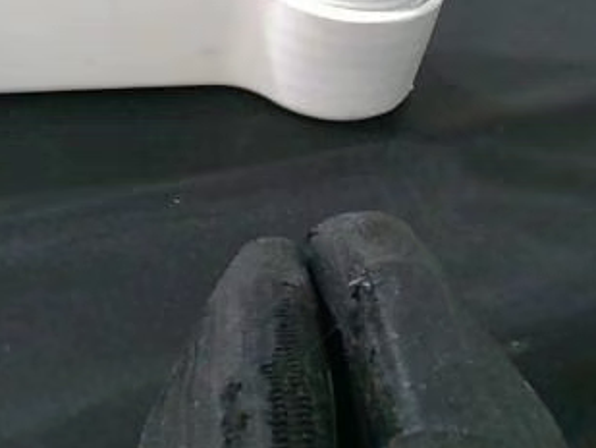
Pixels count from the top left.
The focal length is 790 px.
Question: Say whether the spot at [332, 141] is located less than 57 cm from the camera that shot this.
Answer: yes

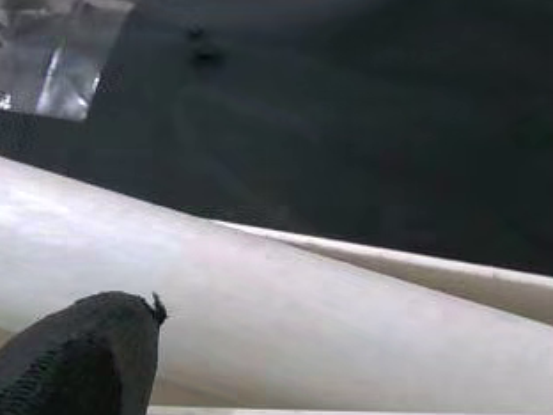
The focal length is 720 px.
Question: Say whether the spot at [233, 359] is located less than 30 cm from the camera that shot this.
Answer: yes

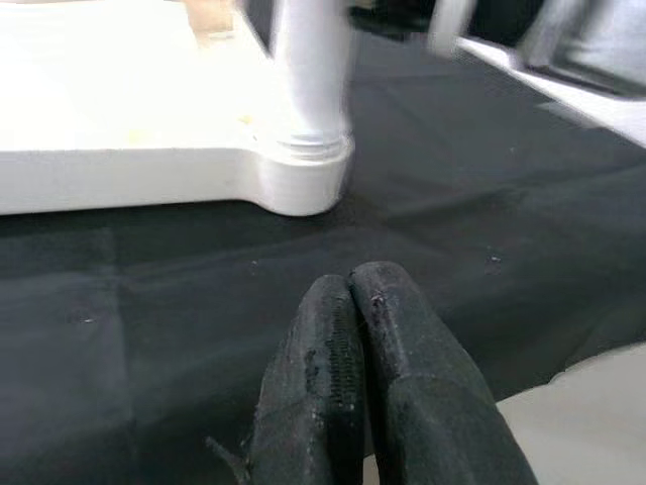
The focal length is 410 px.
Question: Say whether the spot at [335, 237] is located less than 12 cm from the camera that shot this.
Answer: no

